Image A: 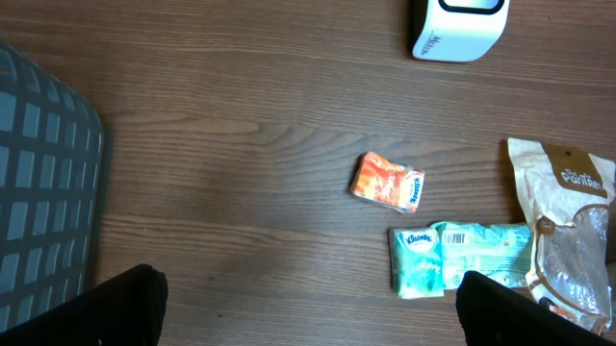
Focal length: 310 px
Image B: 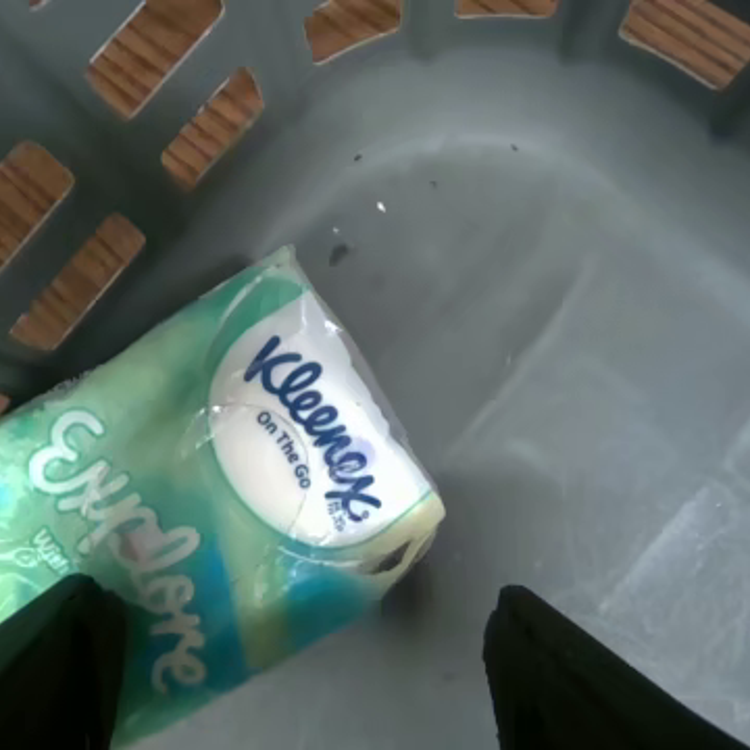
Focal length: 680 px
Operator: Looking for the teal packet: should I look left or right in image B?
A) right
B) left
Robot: B) left
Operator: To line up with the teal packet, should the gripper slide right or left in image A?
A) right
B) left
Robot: A) right
